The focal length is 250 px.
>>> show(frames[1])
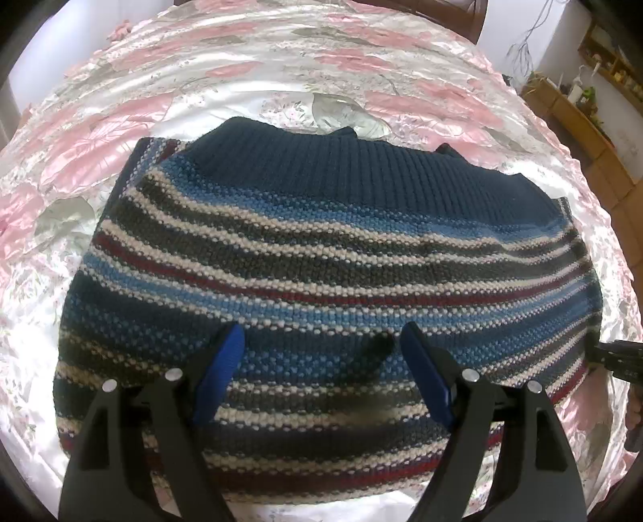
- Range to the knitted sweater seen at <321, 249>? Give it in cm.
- 14.9 centimetres
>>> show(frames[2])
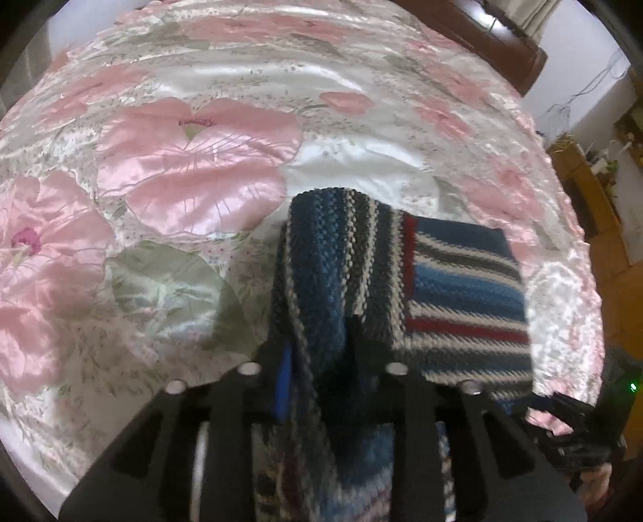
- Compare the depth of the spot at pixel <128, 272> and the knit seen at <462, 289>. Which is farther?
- The knit seen at <462, 289>
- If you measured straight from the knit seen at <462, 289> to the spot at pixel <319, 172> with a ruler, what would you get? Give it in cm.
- 16.0 centimetres
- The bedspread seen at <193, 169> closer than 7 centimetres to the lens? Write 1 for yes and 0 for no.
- 0
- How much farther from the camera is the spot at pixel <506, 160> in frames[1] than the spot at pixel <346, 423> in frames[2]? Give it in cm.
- 18.8 centimetres
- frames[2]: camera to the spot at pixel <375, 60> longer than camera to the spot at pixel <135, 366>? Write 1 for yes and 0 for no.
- 1
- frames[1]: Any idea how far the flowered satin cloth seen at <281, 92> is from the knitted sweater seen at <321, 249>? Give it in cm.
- 22.0 centimetres
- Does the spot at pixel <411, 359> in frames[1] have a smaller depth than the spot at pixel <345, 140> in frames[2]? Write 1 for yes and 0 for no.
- 1
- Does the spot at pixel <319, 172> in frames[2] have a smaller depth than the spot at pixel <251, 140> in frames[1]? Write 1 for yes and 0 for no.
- 0
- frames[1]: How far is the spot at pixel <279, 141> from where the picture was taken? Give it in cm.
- 18.6 centimetres
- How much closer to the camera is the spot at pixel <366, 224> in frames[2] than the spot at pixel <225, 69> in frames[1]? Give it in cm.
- 11.1 centimetres
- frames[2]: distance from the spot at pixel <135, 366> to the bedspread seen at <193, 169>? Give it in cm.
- 15.3 centimetres
